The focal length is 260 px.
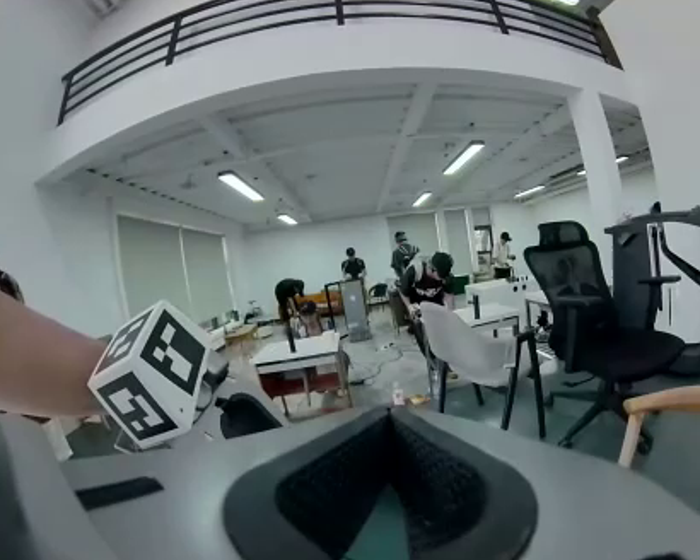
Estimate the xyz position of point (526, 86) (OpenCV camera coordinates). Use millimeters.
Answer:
(1443, -1687, 1580)

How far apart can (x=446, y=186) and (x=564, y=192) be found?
2828 mm

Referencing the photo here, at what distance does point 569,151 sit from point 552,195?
1328mm

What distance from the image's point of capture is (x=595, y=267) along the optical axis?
43.52 inches

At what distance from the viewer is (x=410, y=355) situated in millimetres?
3192

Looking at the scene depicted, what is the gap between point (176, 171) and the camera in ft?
10.014

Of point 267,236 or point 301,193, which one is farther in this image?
point 267,236

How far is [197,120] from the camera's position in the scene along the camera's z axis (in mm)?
2095

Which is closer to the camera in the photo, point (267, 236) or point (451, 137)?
point (451, 137)

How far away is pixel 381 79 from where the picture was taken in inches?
64.17

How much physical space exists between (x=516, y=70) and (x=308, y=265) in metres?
4.912

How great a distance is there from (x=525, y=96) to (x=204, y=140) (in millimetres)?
3498

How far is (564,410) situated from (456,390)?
0.743 metres

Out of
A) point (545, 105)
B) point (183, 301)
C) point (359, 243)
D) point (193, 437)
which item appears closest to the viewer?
point (193, 437)

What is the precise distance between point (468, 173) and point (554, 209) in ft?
7.331

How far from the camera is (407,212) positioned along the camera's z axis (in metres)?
5.200

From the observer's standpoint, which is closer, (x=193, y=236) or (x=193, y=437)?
(x=193, y=437)

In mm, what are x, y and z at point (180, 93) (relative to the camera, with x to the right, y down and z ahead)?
(-1305, -1365, 1544)

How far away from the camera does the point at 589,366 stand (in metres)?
0.774

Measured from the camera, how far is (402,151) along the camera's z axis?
128.07 inches

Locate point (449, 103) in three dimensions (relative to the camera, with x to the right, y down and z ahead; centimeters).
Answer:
(100.9, -190.7, 230.8)

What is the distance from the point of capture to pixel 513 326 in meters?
1.659

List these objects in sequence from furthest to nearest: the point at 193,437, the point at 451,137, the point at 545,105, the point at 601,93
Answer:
1. the point at 451,137
2. the point at 545,105
3. the point at 601,93
4. the point at 193,437
